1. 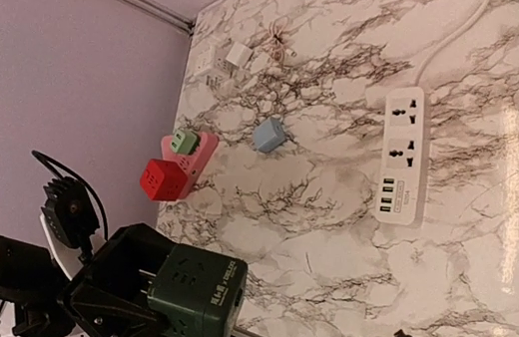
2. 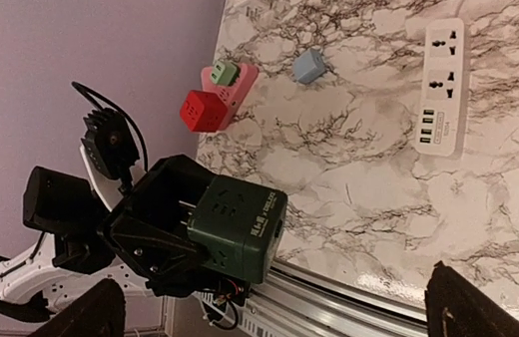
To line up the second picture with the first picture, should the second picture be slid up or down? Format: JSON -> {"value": "down"}
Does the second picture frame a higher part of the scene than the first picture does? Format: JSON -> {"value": "no"}
